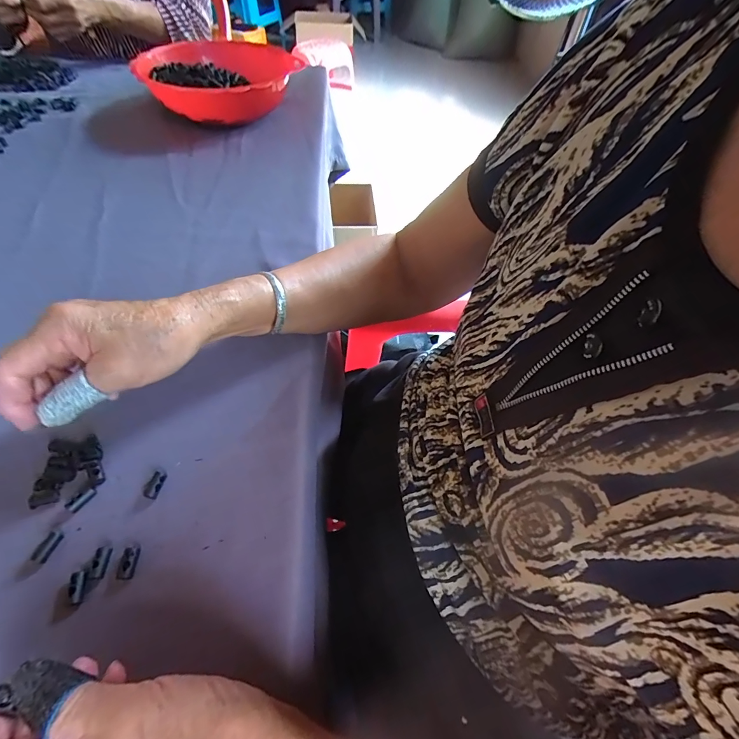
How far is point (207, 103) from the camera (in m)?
0.586
